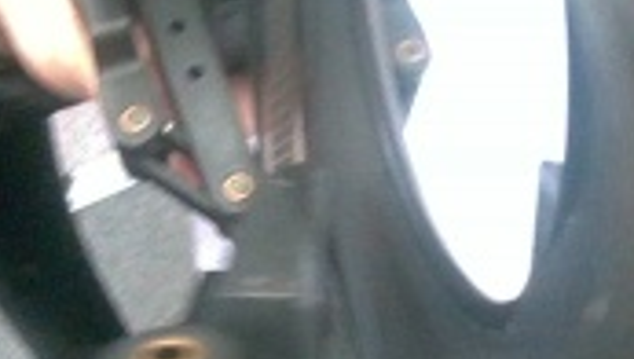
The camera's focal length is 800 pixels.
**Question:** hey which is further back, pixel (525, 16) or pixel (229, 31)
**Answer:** pixel (525, 16)

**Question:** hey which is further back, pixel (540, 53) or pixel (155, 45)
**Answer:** pixel (540, 53)

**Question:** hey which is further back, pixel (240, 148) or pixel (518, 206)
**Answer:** pixel (518, 206)

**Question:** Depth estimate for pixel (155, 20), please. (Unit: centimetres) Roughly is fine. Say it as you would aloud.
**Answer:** fifteen centimetres

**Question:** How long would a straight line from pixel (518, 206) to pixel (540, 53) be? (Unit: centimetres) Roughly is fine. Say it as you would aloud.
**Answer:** eight centimetres

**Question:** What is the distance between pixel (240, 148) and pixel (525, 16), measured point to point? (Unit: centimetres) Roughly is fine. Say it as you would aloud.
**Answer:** twenty-two centimetres

